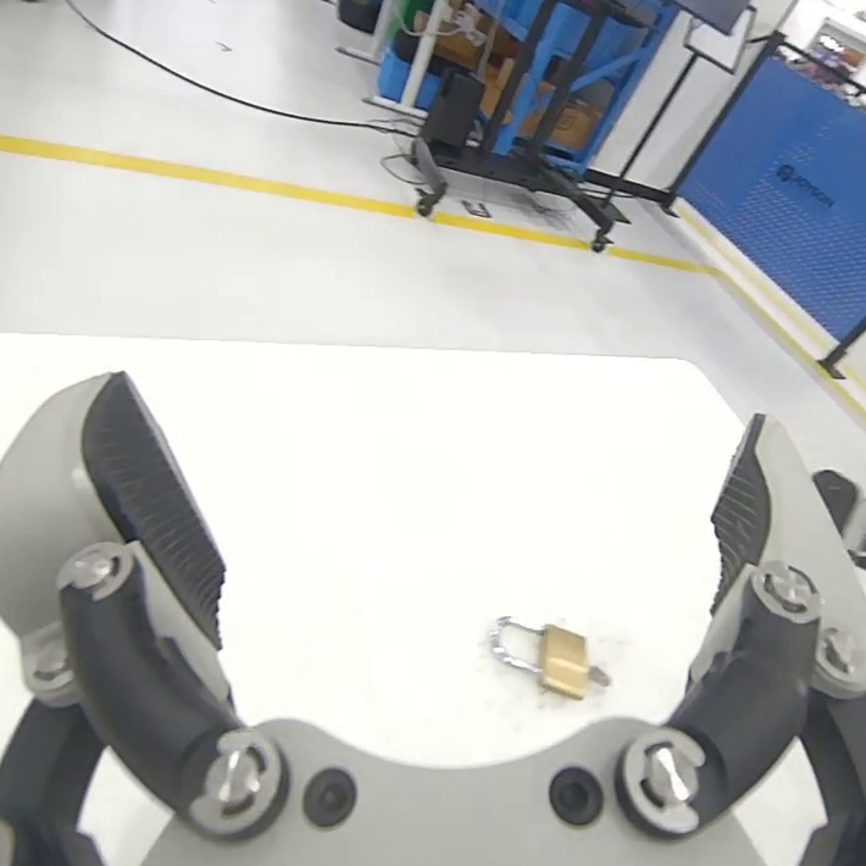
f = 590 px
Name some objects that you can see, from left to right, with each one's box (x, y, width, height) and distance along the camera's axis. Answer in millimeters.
1. blue storage bin: [377, 49, 63, 61], 3068 mm
2. cardboard box: [481, 59, 120, 93], 3052 mm
3. brass padlock: [490, 617, 121, 82], 409 mm

